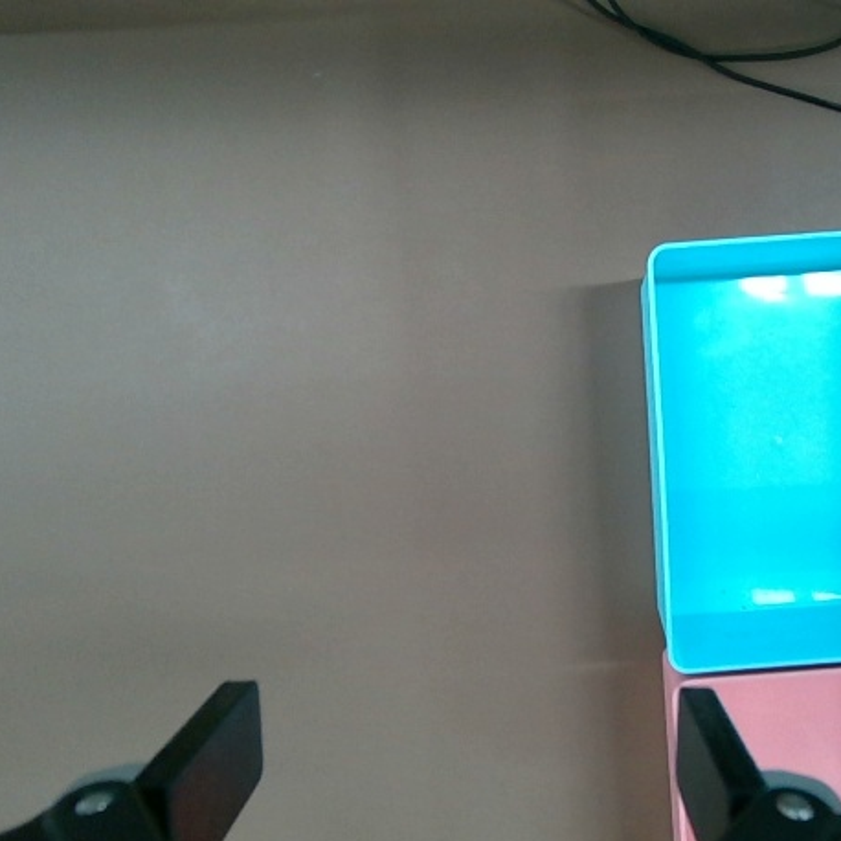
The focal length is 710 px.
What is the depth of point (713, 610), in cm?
62.6
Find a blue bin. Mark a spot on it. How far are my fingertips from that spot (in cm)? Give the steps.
Where the fingertips would meet: pixel (475, 702), depth ~ 16.4 cm
Blue bin: pixel (818, 426), depth ~ 61.2 cm
Ahead = object depth - fingertip depth = 61.2 - 16.4 = 44.8 cm
Right of the fingertips ~ 26.6 cm
Down from the fingertips ~ -7.4 cm
Distance = sqrt(ahead**2 + right**2 + down**2) = sqrt(44.8**2 + 26.6**2 + (-7.4)**2) = 52.6 cm
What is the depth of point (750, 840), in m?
0.10
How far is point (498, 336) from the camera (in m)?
0.61
